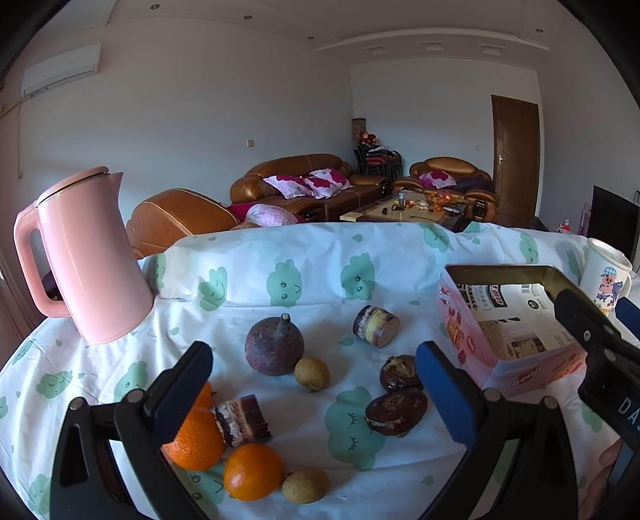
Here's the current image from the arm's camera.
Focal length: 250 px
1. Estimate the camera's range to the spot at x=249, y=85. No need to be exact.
2.2 meters
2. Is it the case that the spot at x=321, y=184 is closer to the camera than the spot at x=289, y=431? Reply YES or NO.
NO
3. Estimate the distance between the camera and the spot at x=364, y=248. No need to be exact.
0.3 meters
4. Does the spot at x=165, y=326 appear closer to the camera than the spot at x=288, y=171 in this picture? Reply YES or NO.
YES
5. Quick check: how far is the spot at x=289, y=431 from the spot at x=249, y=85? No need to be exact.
3.2 meters
